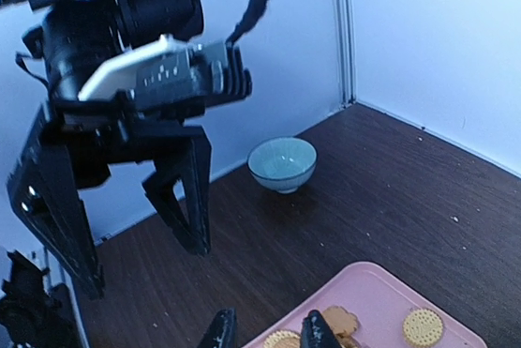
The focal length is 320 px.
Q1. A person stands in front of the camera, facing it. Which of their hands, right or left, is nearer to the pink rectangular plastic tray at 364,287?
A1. left

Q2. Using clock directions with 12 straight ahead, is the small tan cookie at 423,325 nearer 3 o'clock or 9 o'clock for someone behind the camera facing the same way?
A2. 3 o'clock

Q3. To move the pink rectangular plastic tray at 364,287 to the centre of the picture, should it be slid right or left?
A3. left

